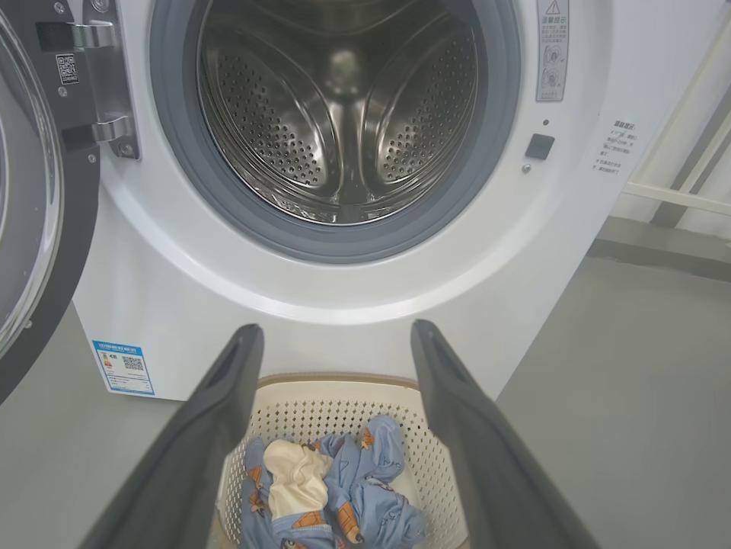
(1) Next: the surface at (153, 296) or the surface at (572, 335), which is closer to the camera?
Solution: The surface at (153, 296), it seems.
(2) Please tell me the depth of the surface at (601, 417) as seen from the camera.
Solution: Depth: 27.9 in.
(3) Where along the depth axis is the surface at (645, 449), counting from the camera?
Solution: Its depth is about 26.3 in.
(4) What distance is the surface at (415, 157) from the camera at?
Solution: Somewhere near 15.9 in.
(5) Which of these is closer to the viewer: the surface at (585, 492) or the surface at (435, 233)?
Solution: I'd say the surface at (435, 233).
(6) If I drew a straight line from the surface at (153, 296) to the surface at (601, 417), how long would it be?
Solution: About 30.1 in.
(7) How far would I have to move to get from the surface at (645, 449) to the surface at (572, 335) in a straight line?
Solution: Roughly 11.1 in in a straight line.
